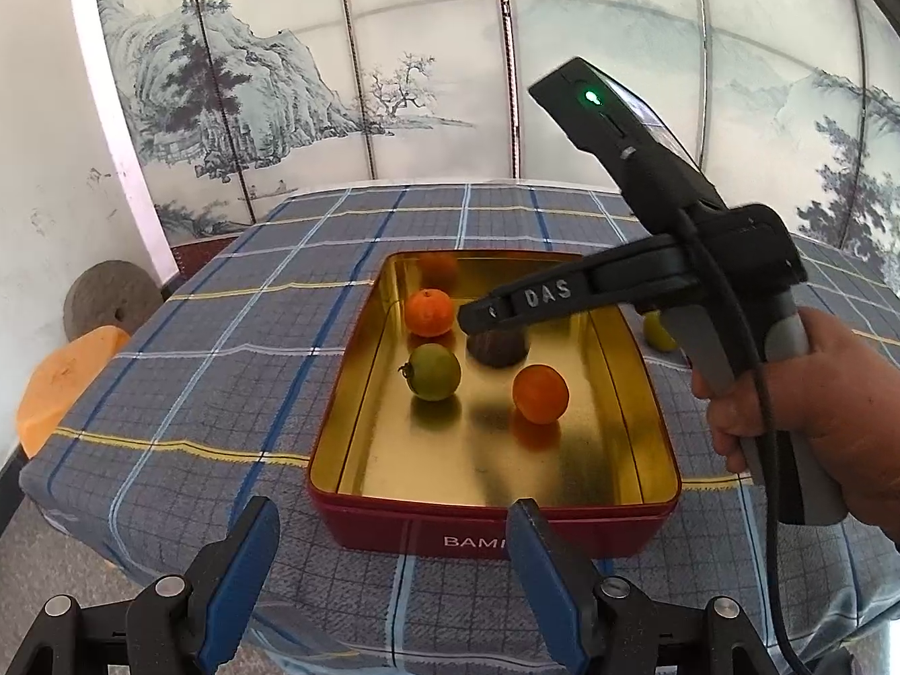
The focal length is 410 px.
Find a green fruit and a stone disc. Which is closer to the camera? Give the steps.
Green fruit: pixel (433, 371), depth: about 25.2 cm
Stone disc: pixel (110, 299), depth: about 130.0 cm
Comparison: 25.2 < 130.0
Answer: green fruit
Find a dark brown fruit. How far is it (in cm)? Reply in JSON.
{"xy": [498, 351], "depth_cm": 28.4}
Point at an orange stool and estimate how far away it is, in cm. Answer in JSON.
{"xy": [66, 377], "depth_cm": 67.0}
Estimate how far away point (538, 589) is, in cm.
8.4
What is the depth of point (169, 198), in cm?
137.8
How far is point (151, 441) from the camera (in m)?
0.281
